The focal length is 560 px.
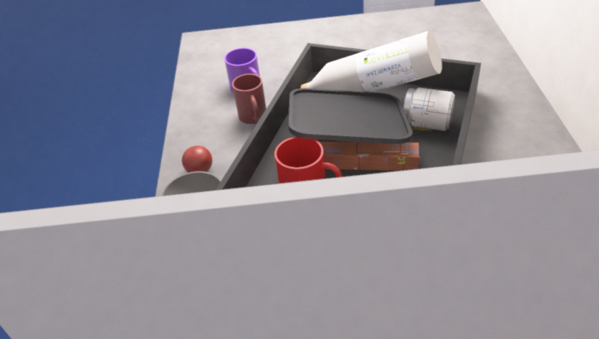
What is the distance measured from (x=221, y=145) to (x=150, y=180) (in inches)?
47.84

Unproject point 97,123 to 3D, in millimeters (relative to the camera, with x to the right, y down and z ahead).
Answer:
(-952, -216, 2648)

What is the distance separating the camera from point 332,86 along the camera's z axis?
1217 millimetres

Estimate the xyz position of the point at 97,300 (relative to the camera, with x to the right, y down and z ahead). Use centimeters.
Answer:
(-18.8, 12.2, 52.3)

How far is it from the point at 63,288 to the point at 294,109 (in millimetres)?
688

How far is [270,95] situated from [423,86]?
0.355 metres

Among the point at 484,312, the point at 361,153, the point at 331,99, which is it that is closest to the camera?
the point at 484,312

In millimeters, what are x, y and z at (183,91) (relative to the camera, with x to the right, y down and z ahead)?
(-283, -190, 1367)

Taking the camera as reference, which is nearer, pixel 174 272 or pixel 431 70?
pixel 174 272

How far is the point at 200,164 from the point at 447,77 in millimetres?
584

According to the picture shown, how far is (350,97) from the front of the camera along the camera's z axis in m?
1.196

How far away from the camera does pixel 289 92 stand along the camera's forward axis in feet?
4.084

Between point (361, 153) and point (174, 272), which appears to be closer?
point (174, 272)

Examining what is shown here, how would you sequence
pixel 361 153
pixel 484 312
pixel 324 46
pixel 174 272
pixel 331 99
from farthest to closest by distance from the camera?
pixel 324 46 → pixel 331 99 → pixel 361 153 → pixel 484 312 → pixel 174 272

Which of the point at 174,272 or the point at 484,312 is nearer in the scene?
the point at 174,272

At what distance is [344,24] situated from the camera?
154.2 cm

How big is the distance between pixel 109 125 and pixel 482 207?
2.409 metres

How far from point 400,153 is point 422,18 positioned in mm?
601

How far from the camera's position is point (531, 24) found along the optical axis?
1.275 metres

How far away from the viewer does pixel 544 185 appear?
459 mm

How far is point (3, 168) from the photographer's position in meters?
2.464

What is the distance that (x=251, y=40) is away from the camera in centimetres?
151.7

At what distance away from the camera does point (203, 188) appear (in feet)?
3.607
